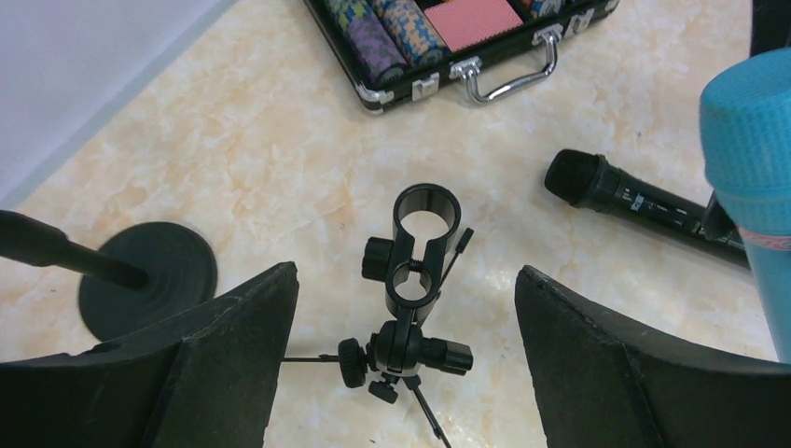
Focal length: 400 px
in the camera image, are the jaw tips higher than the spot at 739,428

Yes.

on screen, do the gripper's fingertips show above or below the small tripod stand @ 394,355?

Above.

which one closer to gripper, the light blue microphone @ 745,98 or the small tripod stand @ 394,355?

The small tripod stand.

